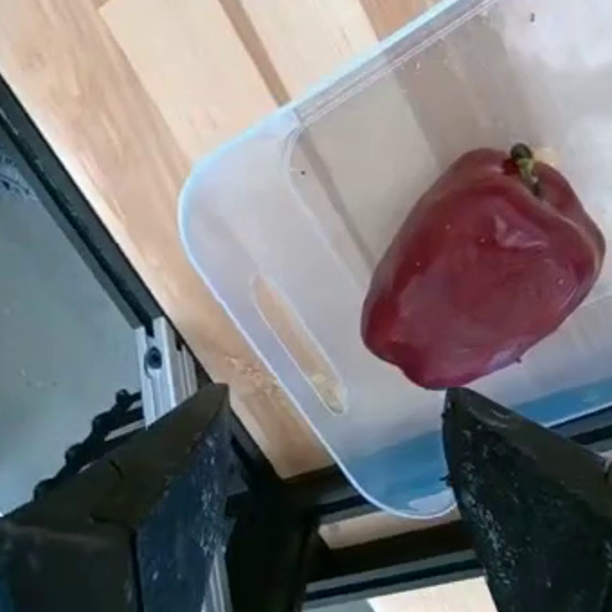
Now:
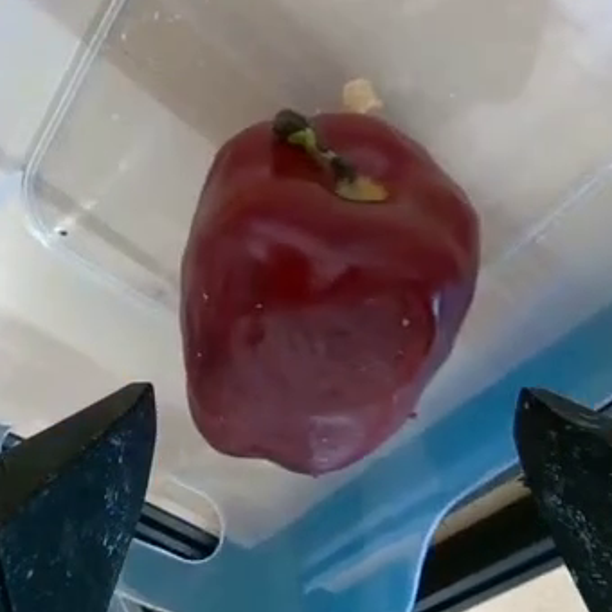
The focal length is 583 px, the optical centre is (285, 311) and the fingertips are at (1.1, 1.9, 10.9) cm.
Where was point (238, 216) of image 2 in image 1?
[483, 189]
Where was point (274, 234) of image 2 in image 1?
[507, 204]
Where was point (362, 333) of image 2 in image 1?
[530, 280]
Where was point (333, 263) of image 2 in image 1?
[534, 232]
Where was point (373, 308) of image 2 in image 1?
[547, 265]
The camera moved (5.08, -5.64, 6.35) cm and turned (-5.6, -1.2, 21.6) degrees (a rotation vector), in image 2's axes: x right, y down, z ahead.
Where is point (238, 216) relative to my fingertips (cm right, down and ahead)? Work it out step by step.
Same point in image 1: (483, 189)
Lens distortion: small
Without the rotation = (483, 189) rotated by (5.6, 1.2, -21.6) degrees = (431, 58)
Parallax in x = 431 - 238 = 193 px
Pixels from centre = 431 - 285 = 146 px
Depth = (focal length · move right - pixels from centre · move ahead) / parallax = (583 · 5.08 - 146 · 6.35) / 193 = (2961.64 - 927.1) / 193 = 2034.54 / 193 = 10.5 cm
Right of the camera = (x - centre x) · depth / focal length = (238 - 285) · 10.5 / 583 = -0.8 cm
Down from the camera = (y - centre y) · depth / focal length = (216 - 311) · 10.5 / 583 = -1.7 cm
From the fingertips = (right, down, depth) - fingertips = (-0.8, -1.7, 10.5) - (1.1, 1.9, 10.9) = (-1.9, -3.6, -0.4) cm
Between the fingers? no
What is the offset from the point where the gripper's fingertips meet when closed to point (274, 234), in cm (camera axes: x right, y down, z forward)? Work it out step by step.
Same point in image 1: (507, 204)
Lens distortion: small
Without the rotation = (507, 204) rotated by (5.6, 1.2, -21.6) degrees = (460, 64)
Parallax in x = 460 - 274 = 186 px
Pixels from centre = 460 - 285 = 175 px
Depth = (focal length · move right - pixels from centre · move ahead) / parallax = (583 · 5.08 - 175 · 6.35) / 186 = (2961.64 - 1111.25) / 186 = 1850.39 / 186 = 9.9 cm
Right of the camera = (x - centre x) · depth / focal length = (274 - 285) · 9.9 / 583 = -0.2 cm
Down from the camera = (y - centre y) · depth / focal length = (234 - 311) · 9.9 / 583 = -1.3 cm
From the fingertips = (right, down, depth) - fingertips = (-0.2, -1.3, 9.9) - (1.1, 1.9, 10.9) = (-1.3, -3.2, -1.0) cm
Between the fingers? no
